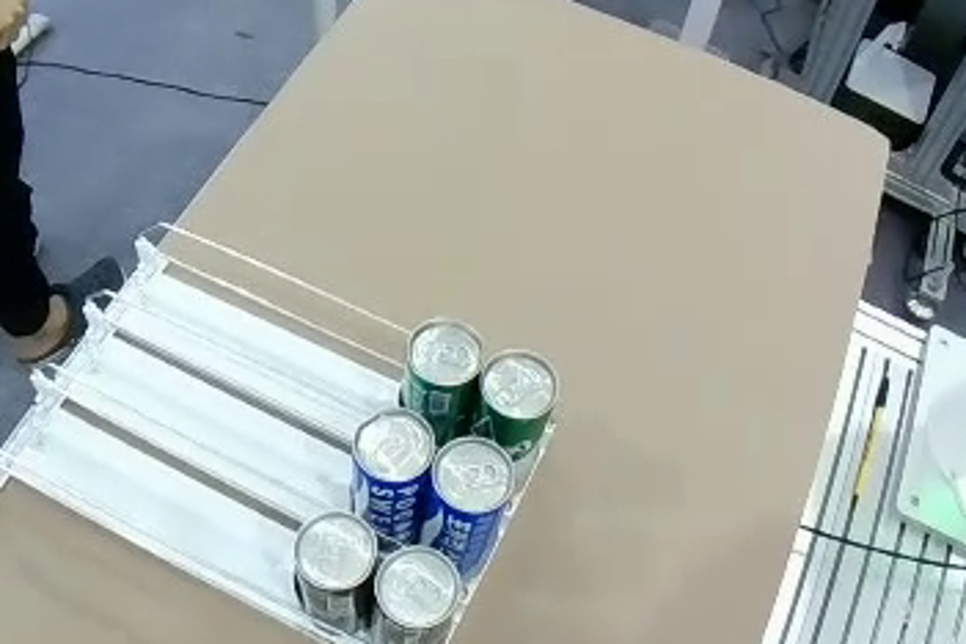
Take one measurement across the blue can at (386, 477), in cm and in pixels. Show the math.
Physical span ≈ 4.4 cm
Endpoints: (356, 477), (427, 477)
Span in pixels = 427 - 356 = 71 px
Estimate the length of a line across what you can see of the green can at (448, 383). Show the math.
Physical span ≈ 4.7 cm
Endpoints: (406, 380), (478, 386)
Span in pixels = √((478 - 406)² + (386 - 380)²) = 72 px
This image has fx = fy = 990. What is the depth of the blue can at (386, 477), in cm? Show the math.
Depth = focal length · physical span / span in pixels = 990 · 4.4 / 71 = 61.4 cm
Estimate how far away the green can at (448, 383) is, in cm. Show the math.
Depth = focal length · physical span / span in pixels = 990 · 4.7 / 72 = 64.6 cm
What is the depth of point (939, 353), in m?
0.959
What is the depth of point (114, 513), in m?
0.736
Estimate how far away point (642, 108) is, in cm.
94.4
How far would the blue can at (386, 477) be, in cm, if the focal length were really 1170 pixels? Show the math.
Depth = focal length · physical span / span in pixels = 1170 · 4.4 / 71 = 72.5 cm
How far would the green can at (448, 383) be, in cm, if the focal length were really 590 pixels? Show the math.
Depth = focal length · physical span / span in pixels = 590 · 4.7 / 72 = 38.5 cm
